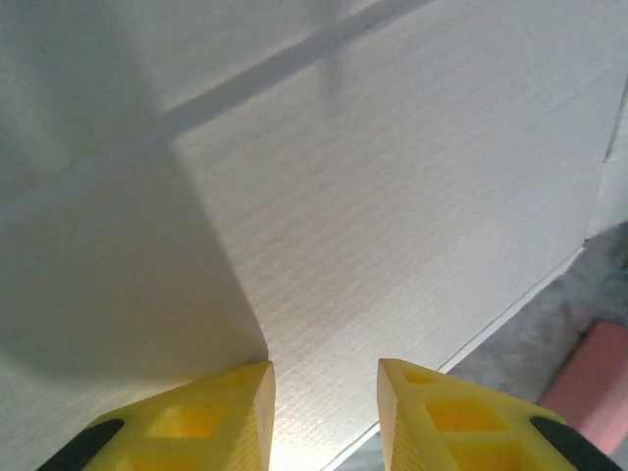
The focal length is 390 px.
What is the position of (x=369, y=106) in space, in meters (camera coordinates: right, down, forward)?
(0.012, -0.030, 0.090)

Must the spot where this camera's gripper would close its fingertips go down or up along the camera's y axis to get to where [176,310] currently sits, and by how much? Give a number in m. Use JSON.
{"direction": "up", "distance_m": 0.018}

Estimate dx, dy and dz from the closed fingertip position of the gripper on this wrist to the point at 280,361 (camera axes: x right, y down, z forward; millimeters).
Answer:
(-12, 1, 17)

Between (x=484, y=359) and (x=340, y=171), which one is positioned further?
(x=484, y=359)

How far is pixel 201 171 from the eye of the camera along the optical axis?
7.5 cm

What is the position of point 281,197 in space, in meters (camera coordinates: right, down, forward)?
(-0.009, -0.009, 0.087)

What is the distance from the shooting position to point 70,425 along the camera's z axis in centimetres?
8.6

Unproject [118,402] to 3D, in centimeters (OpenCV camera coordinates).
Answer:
(-4.7, 3.9, 9.0)

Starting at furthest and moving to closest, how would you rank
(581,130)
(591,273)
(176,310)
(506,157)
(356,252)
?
(591,273)
(581,130)
(506,157)
(356,252)
(176,310)

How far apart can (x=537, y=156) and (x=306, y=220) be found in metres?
0.10

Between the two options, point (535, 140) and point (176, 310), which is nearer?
point (176, 310)

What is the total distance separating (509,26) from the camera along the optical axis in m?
0.10

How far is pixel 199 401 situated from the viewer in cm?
7.1

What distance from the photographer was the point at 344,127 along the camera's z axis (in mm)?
88

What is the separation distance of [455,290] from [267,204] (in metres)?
0.09

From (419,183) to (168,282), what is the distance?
71mm

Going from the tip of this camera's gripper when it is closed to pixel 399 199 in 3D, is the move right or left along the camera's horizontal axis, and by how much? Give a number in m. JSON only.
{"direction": "right", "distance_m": 0.021}

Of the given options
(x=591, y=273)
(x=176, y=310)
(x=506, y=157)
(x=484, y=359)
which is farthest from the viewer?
(x=591, y=273)

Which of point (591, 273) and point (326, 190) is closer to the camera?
point (326, 190)

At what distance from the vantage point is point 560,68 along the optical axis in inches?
4.88

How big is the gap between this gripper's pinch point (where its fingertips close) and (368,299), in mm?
33

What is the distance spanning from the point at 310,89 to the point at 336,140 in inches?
0.52

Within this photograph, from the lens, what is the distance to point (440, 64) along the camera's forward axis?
9.6cm

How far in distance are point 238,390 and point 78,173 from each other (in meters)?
0.05

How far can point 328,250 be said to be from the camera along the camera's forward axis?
4.01 inches

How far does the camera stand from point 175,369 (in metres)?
0.09
